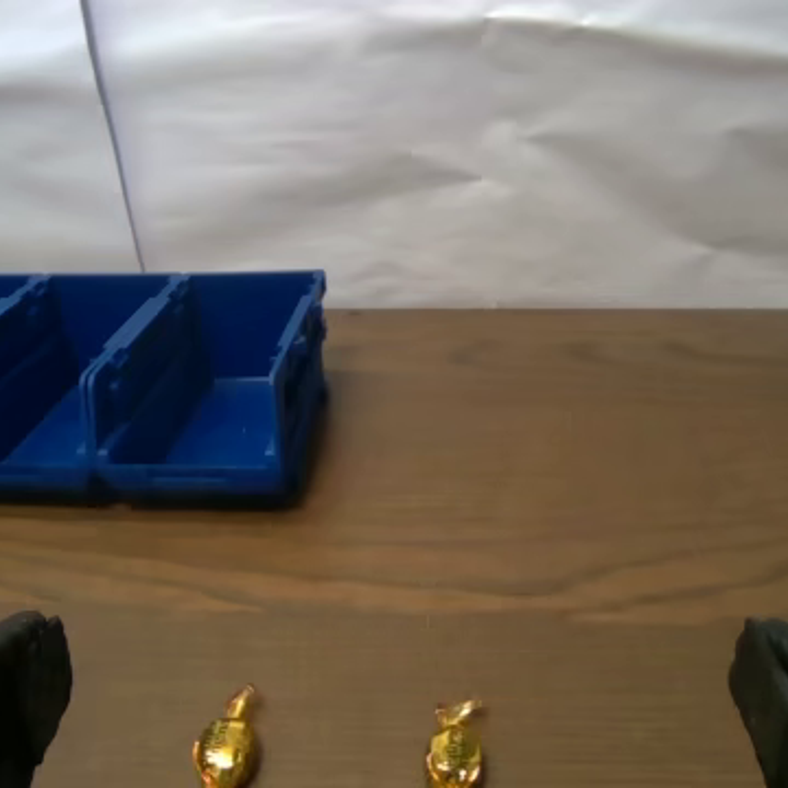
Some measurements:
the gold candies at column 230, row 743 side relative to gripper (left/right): left
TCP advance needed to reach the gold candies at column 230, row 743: 9.6 centimeters
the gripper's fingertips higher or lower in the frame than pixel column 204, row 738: higher
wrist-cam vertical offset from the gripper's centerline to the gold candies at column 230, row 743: down: 16.0 centimeters
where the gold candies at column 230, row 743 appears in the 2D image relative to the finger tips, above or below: below
